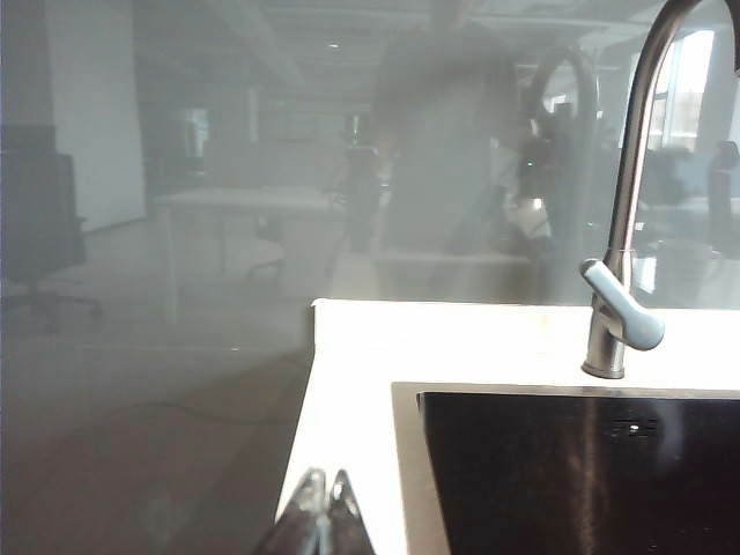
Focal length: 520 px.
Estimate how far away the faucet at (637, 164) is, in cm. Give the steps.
True size: about 35.6 cm
Edges: (614, 379), (652, 26)
Apparent size = sqrt((652 - 614)^2 + (379 - 26)^2) = 355 px
Depth = focal length * true size / apparent size = 520 * 35.6 / 355 = 52.1 cm
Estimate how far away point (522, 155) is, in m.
0.617
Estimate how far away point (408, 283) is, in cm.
64.0
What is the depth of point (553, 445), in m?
0.520
